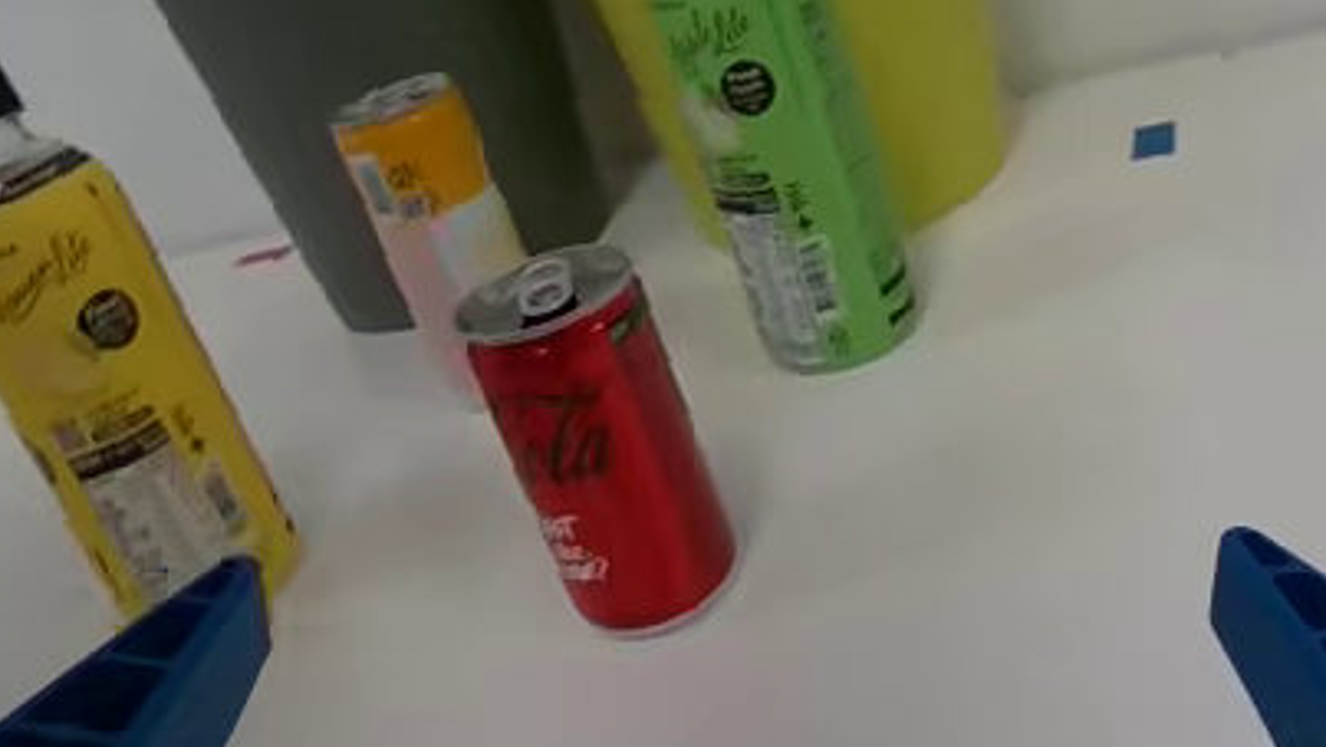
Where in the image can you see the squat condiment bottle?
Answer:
This photo doesn't show any squat condiment bottle.
